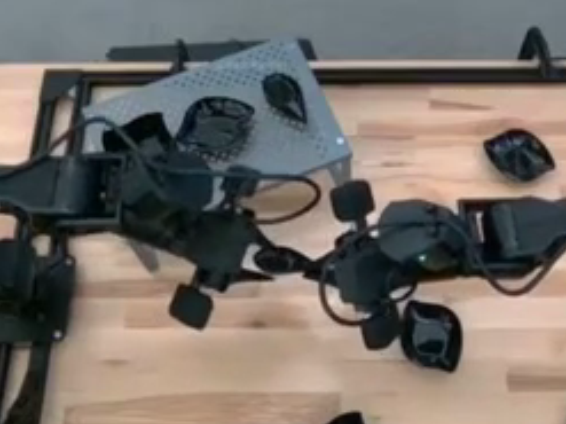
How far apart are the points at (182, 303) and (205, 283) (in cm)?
3.3
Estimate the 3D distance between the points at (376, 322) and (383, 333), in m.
0.02
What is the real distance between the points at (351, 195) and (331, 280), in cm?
11.1
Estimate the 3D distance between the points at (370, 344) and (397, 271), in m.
0.09
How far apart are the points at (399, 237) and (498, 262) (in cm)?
10.6
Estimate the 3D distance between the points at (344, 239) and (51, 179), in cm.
31.1
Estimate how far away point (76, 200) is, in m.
0.70
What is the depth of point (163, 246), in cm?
76.9
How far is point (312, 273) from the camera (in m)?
0.85
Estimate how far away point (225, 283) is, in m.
0.80
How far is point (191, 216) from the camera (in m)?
0.77
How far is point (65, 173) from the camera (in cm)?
70.8
